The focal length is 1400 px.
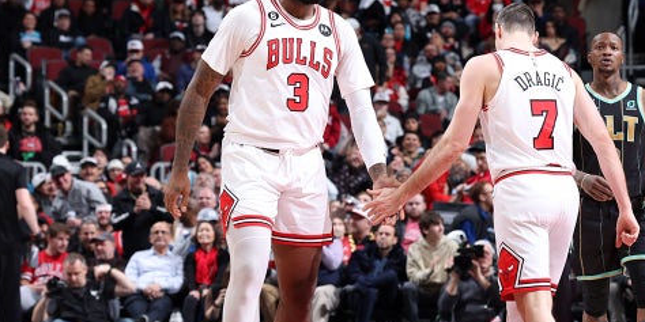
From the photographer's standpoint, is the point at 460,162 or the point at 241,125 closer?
the point at 241,125

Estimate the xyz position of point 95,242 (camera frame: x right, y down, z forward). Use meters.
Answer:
(-2.44, 0.88, 15.11)

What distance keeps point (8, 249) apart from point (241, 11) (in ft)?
23.3

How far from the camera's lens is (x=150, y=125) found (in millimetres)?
19794

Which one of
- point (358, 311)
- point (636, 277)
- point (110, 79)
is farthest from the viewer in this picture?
point (110, 79)

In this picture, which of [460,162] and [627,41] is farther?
[627,41]

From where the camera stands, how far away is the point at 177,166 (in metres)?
7.28

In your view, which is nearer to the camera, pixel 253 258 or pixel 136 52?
pixel 253 258

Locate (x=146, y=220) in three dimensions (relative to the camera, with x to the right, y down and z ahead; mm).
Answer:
(-1984, 674, 15779)

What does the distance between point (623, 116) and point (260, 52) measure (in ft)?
8.93

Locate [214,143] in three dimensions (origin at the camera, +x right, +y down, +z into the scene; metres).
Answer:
(-1.44, -0.23, 18.62)

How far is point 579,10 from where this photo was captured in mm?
25329

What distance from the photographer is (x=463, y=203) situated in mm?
15729

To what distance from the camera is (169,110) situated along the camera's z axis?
762 inches

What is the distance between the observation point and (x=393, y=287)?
1455 centimetres

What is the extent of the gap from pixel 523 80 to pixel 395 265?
7809 mm

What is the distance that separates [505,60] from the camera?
7.07 meters

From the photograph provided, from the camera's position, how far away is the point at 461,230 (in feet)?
49.1

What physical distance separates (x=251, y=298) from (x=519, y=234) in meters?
1.36

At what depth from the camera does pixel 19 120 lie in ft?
61.8

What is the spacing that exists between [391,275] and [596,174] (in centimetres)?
570

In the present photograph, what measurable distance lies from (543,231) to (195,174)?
10.8 metres

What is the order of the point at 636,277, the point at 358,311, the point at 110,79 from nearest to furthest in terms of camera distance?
the point at 636,277 → the point at 358,311 → the point at 110,79
